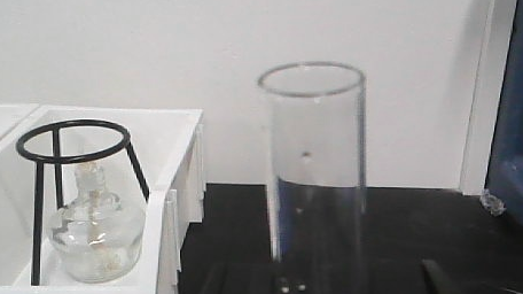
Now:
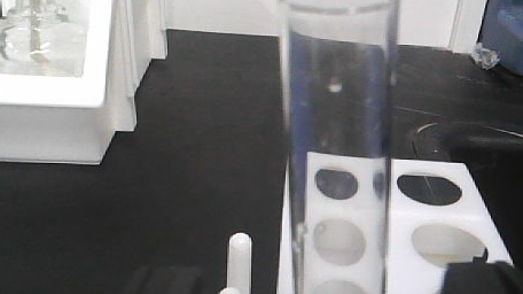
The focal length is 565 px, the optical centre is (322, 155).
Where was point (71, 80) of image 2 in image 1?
[128, 290]
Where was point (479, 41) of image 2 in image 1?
[487, 187]
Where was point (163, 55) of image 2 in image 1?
[200, 219]
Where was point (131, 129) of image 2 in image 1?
out of view
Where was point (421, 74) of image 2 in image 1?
[433, 223]
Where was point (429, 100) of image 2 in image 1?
[441, 255]
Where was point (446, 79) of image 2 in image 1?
[457, 229]
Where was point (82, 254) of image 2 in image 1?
out of view
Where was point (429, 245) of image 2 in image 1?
out of view
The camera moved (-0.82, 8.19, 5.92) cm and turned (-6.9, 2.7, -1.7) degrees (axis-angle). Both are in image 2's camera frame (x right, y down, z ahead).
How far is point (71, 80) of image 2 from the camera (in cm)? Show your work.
In image 1: (128, 290)
Lens distortion: small
Without the rotation = (128, 290) rotated by (6.9, -2.7, 1.7) degrees = (99, 215)
Parallax in y = 215 − 80 = 135 px
Pixels from centre = 215 − 155 = 60 px
Depth = (focal length × move down − pixels from centre × move ahead) / parallax = (565 × 8.19 − 60 × 5.92) / 135 = (4627.35 − 355.2) / 135 = 4272.15 / 135 = 31.6 cm
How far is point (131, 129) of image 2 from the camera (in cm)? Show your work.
In image 1: out of view, so can't triangulate
Depth ≈ 40.1 cm
